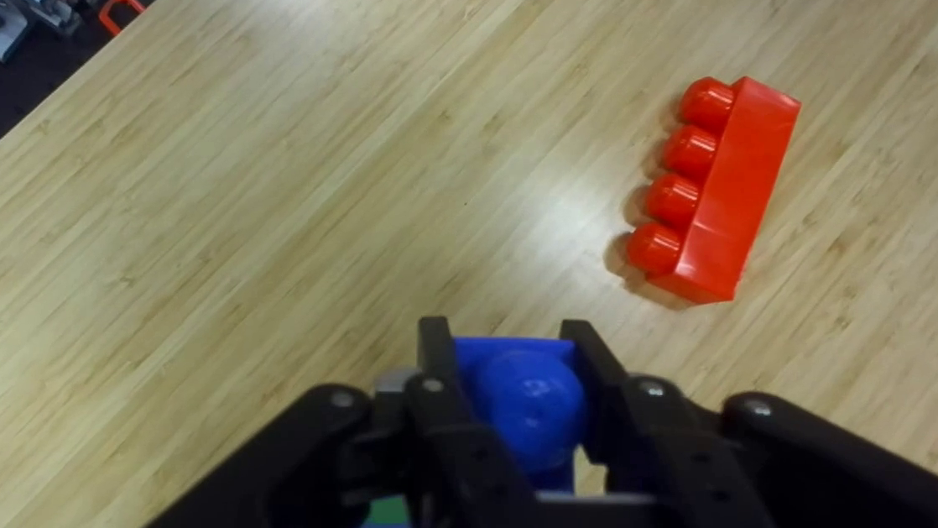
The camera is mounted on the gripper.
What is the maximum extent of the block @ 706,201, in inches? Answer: 5.1 inches
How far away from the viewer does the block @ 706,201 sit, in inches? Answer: 13.4 inches
